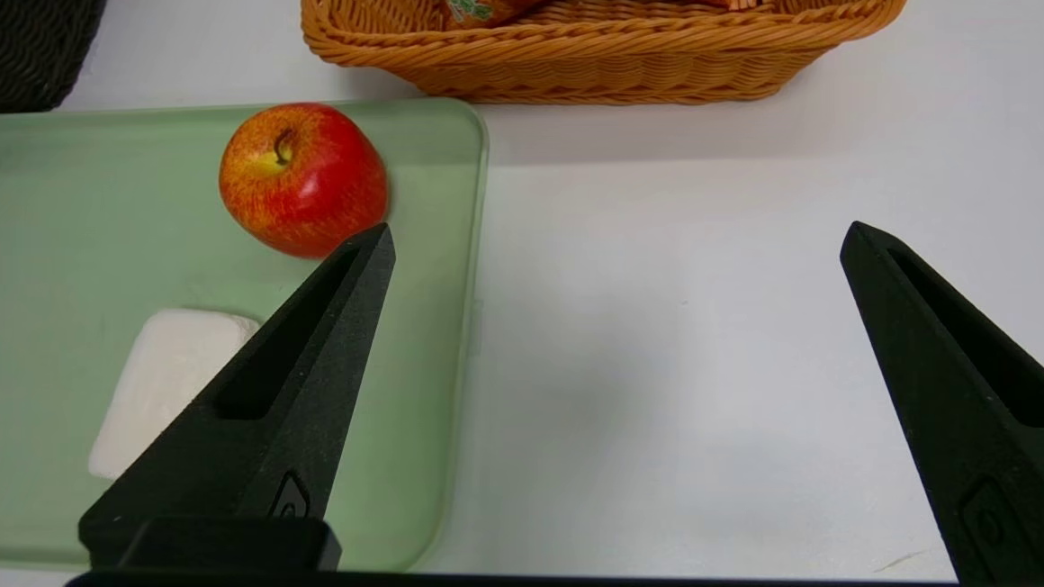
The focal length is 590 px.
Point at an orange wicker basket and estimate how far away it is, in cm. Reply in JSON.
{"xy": [615, 45], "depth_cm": 26.5}
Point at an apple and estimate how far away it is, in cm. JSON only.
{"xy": [302, 183], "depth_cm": 27.5}
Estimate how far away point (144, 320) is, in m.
0.332
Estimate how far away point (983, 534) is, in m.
0.074
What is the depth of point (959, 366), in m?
0.079
